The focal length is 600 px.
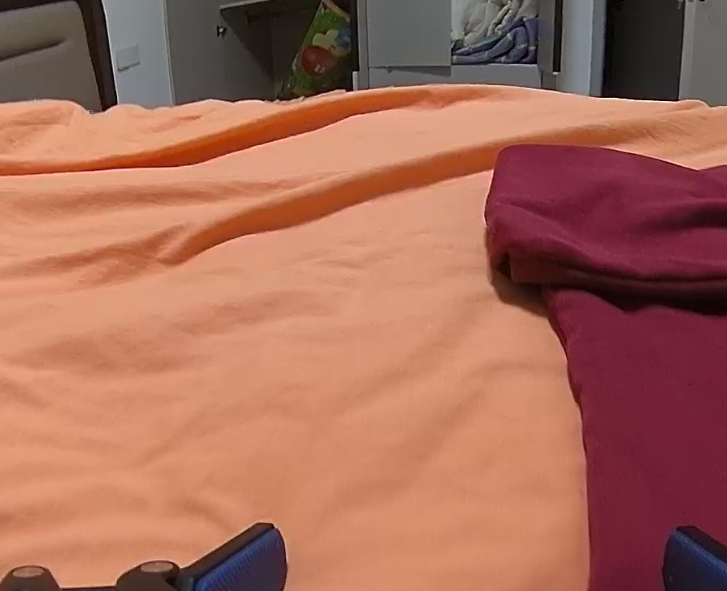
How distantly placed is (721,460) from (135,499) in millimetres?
173

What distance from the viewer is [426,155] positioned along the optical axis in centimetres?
40.1

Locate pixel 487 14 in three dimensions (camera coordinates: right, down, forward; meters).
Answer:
(0.520, -1.343, 2.577)

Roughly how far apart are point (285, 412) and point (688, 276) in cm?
17.1

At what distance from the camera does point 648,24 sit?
345.4cm

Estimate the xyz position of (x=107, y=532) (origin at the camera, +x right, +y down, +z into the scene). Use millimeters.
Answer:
(-75, 62, 150)

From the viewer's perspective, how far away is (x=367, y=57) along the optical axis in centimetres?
269.3

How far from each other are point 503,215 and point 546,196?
3.7 centimetres

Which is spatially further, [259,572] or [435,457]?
[435,457]

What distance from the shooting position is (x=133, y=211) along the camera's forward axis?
389 mm

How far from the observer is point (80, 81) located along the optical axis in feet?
6.08

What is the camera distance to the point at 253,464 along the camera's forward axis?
0.568 feet

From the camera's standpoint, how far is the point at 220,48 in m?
2.94

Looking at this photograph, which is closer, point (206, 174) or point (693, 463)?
point (693, 463)

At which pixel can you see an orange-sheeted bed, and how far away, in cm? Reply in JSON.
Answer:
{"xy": [166, 348], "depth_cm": 24.2}

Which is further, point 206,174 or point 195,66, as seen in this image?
point 195,66

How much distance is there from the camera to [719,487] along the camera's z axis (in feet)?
0.45

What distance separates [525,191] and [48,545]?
26.9 centimetres
